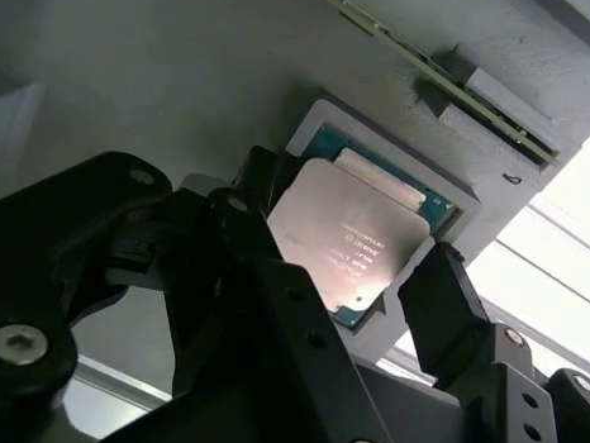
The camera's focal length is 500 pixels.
1. Which one is farther, camera-wise: the cpu at (x=351, y=237) or point (x=450, y=384)?
the cpu at (x=351, y=237)
2. State how much farther from the camera point (x=519, y=195) is than point (x=17, y=252). Round it.
8 cm
3. closer one? point (x=405, y=205) / point (x=489, y=275)
point (x=405, y=205)
